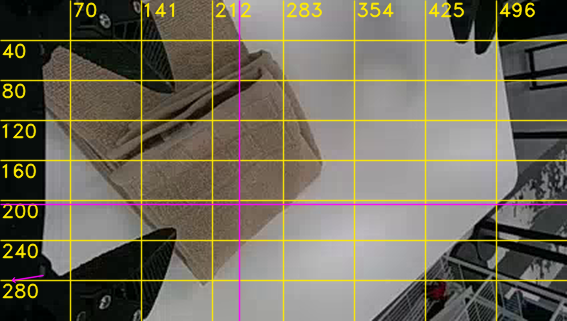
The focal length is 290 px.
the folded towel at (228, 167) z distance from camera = 28.6 centimetres
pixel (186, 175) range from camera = 26.9 centimetres
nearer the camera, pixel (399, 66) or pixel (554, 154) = pixel (399, 66)
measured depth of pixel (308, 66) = 36.0 centimetres
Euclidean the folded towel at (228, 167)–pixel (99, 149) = 11.1 centimetres
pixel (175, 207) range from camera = 26.8 centimetres
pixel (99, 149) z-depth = 24.5 centimetres
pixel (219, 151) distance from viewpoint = 28.0 centimetres
